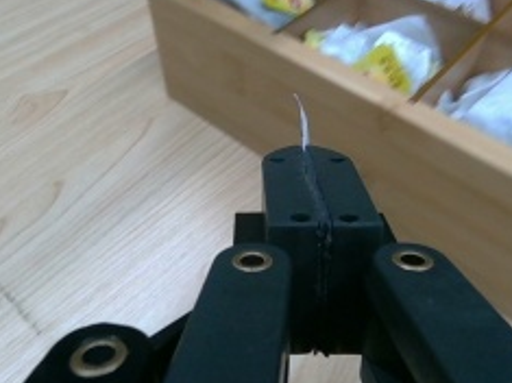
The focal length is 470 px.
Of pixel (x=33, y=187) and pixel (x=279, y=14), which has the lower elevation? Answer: pixel (x=33, y=187)
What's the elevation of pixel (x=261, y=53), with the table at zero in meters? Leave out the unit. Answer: 0.069
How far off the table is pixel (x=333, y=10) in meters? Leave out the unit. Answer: 0.066
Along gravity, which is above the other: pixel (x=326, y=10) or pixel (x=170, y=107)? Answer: pixel (x=326, y=10)
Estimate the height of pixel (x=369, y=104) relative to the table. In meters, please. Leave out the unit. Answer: 0.072
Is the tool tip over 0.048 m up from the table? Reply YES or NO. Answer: YES
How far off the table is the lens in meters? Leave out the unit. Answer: 0.197
